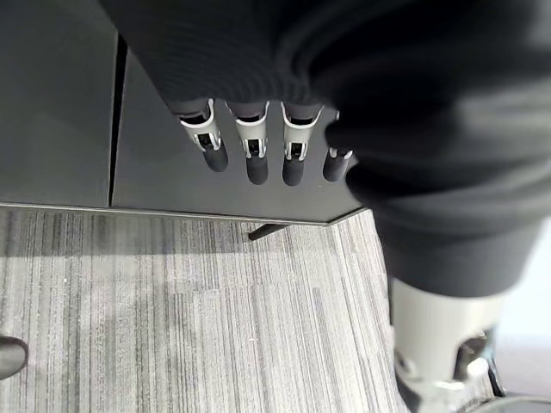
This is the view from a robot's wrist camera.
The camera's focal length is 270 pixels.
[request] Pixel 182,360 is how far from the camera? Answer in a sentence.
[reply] Looking through the camera, pixel 182,360 is about 53.3 centimeters away.
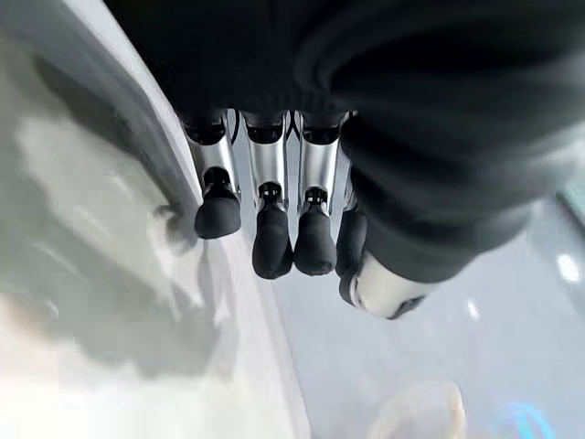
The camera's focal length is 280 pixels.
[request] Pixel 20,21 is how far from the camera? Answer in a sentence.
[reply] Looking through the camera, pixel 20,21 is about 6.7 centimeters away.
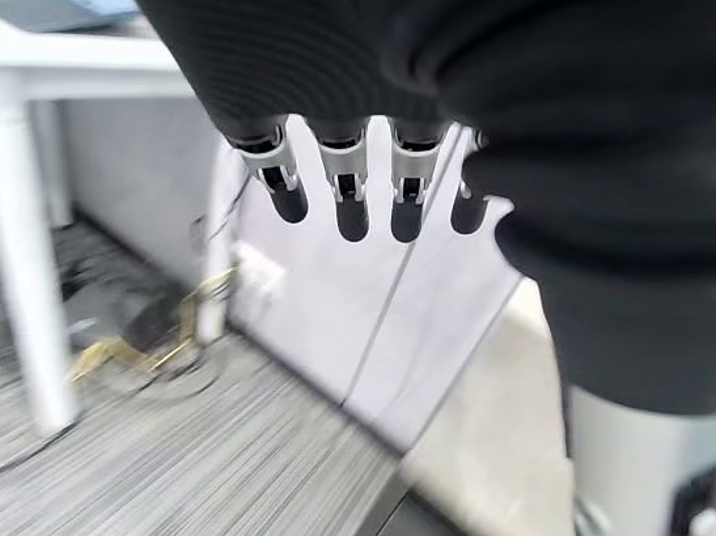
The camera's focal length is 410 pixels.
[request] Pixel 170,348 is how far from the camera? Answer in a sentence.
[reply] Looking through the camera, pixel 170,348 is about 95.1 centimeters away.
